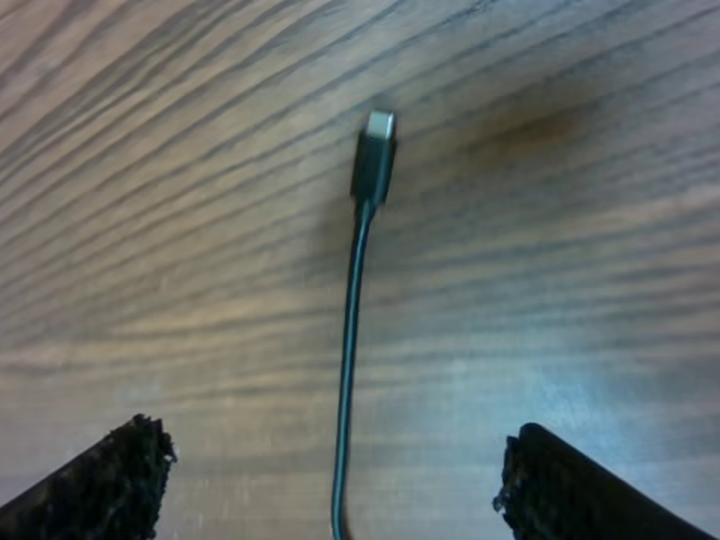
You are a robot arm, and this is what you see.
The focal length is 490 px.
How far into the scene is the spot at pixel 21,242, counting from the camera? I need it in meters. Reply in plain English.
The camera is separated from the spot at pixel 21,242 by 0.203 m.
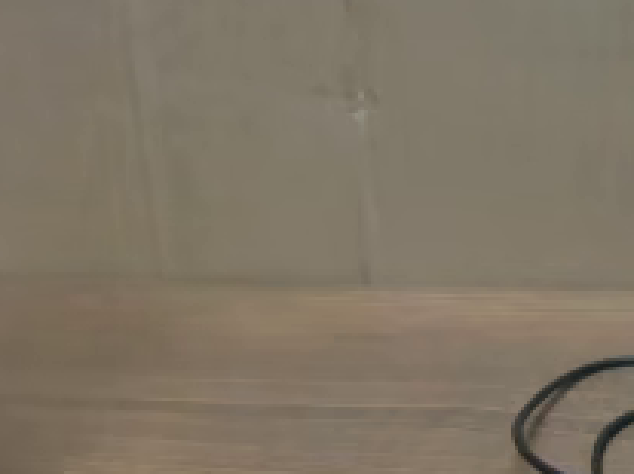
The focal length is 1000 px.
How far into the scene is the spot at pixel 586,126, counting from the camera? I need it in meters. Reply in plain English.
The camera is separated from the spot at pixel 586,126 by 0.584 m.
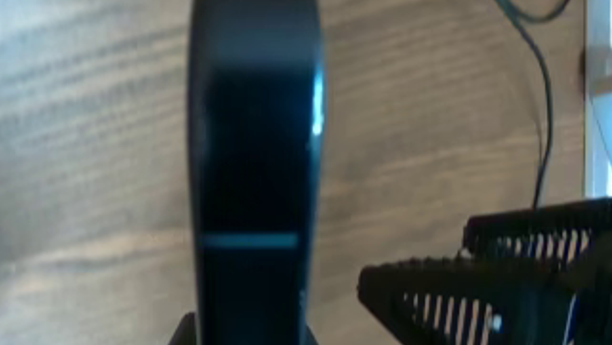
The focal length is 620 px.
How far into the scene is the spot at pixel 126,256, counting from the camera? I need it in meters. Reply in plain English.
The camera is separated from the spot at pixel 126,256 by 0.330 m.
